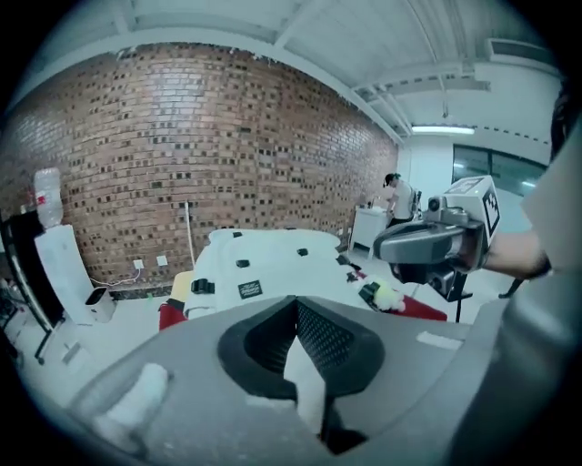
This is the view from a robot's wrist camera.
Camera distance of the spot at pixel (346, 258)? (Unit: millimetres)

Around 386mm.

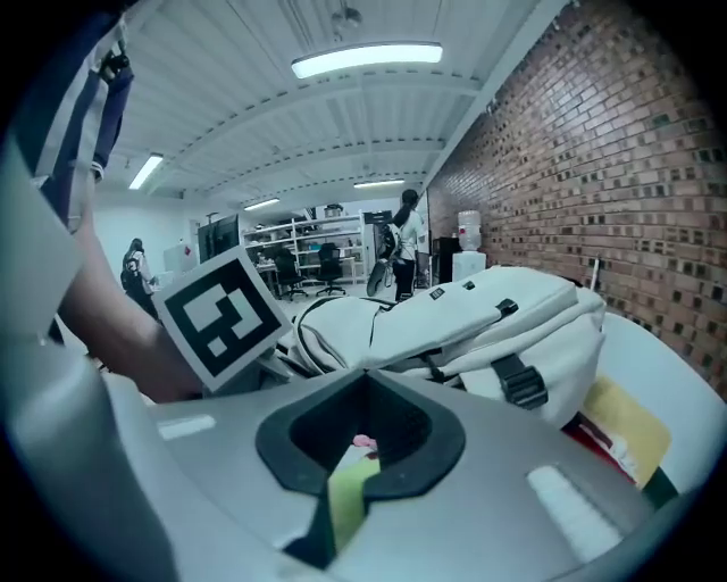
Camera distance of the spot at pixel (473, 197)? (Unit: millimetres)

Around 1854mm.

